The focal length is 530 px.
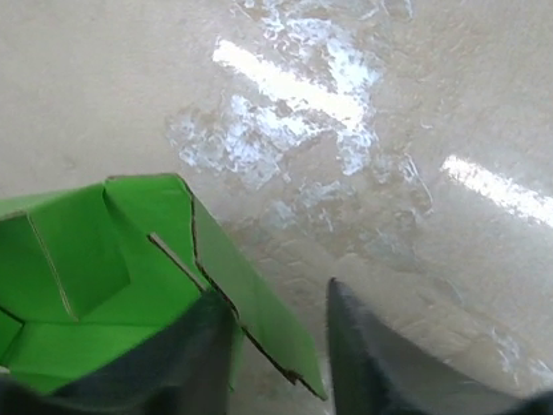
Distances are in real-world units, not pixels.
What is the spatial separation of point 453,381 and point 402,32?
0.558 feet

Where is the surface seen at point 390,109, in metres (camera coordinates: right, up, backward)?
(0.046, 0.040, -0.214)

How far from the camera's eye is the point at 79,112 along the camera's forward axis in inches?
10.38

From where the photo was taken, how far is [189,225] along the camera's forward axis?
12.9 centimetres

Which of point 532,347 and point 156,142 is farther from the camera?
point 156,142

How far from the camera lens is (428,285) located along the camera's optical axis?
204mm

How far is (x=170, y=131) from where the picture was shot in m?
0.25

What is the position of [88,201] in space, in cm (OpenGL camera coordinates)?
(-4.7, 0.1, -13.0)

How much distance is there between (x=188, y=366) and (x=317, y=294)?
0.14 m

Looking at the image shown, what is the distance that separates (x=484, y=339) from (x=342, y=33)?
5.37 inches

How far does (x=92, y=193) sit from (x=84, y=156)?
14.1 centimetres

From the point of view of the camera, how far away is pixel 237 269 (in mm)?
142

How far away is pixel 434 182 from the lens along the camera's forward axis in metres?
0.21

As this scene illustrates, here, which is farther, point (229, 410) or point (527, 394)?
point (229, 410)

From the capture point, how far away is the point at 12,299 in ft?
0.72

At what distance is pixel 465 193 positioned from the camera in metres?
0.20

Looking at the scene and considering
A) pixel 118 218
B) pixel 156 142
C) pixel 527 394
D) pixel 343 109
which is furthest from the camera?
pixel 156 142

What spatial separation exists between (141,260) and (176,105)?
0.365ft

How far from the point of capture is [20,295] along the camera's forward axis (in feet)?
0.69

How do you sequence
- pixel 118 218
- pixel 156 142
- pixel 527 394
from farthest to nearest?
pixel 156 142 > pixel 527 394 > pixel 118 218

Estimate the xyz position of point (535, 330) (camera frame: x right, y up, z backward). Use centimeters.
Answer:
(9.6, -4.6, -19.1)

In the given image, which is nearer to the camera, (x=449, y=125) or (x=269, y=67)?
(x=449, y=125)

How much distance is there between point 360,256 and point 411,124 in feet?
0.19
